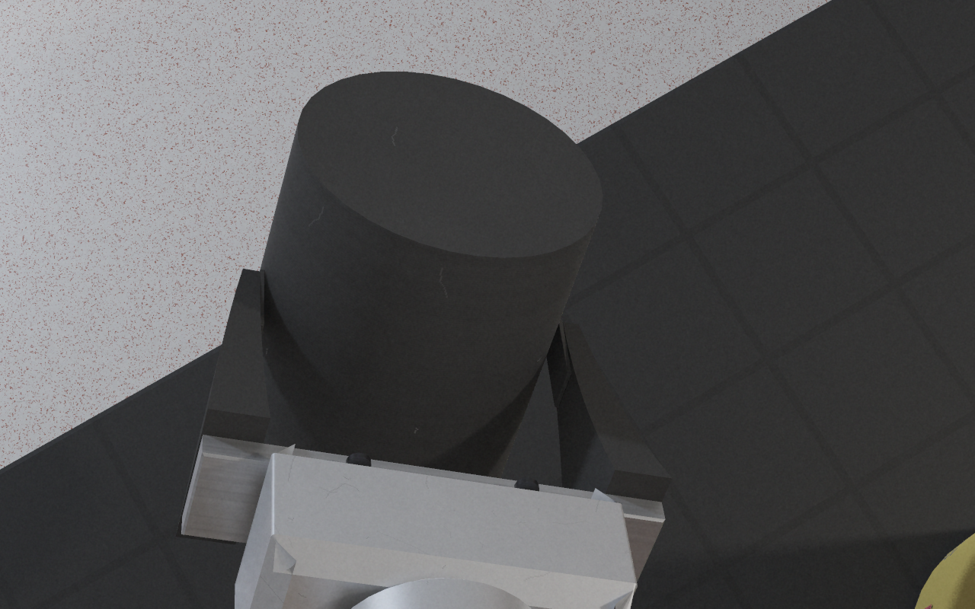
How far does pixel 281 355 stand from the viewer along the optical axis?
0.44 metres

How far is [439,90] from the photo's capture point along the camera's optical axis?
0.45 m

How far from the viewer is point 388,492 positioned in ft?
1.23

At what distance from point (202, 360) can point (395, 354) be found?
0.18m

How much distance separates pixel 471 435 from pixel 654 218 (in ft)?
0.57

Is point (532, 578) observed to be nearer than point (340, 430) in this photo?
Yes

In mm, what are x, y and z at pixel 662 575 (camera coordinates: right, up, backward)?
(50, -77, -569)

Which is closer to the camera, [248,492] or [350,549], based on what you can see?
[350,549]

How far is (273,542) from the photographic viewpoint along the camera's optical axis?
1.180ft

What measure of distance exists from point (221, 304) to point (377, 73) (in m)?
0.90

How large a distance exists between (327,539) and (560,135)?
130 mm

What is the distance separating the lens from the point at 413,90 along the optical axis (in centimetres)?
45.0

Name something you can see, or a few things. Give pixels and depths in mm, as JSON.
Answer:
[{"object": "mug", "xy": [419, 269], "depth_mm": 408}]

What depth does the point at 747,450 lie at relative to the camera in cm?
57.9

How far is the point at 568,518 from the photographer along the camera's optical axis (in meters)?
0.38

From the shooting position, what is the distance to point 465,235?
411mm

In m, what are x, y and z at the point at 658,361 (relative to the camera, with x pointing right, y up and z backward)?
(0.050, -0.017, -0.586)

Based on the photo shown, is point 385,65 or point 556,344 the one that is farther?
point 385,65
